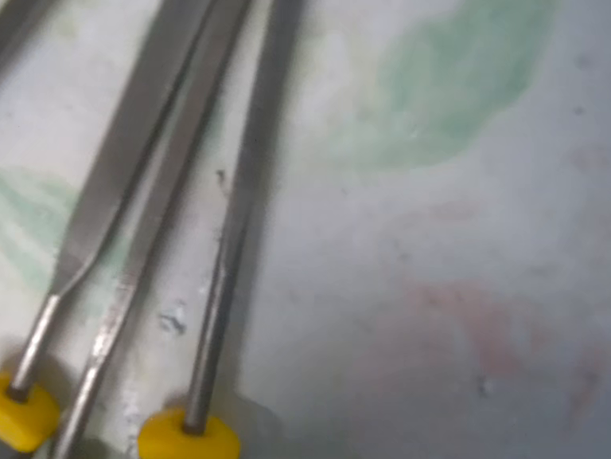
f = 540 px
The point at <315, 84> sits 0.084 m from the camera.
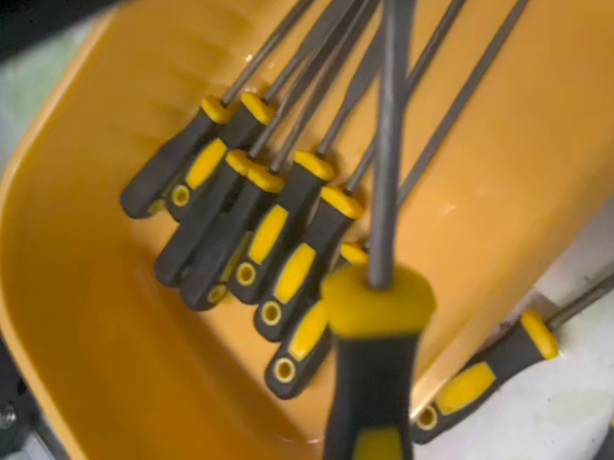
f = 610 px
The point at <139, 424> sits 0.241 m from the camera.
